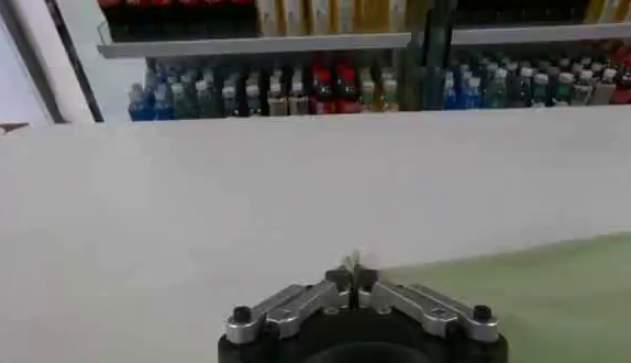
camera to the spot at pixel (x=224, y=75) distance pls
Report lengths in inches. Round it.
About 49 in.
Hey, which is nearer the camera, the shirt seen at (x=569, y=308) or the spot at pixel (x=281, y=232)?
The shirt seen at (x=569, y=308), by the look of it.
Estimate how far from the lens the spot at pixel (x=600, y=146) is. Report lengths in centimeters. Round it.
Approximately 34 cm.
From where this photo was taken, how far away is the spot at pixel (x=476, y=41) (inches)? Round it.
Close to 41 in.
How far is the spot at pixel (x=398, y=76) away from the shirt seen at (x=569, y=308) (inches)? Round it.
It comes to 42 in.
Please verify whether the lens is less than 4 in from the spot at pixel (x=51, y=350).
No
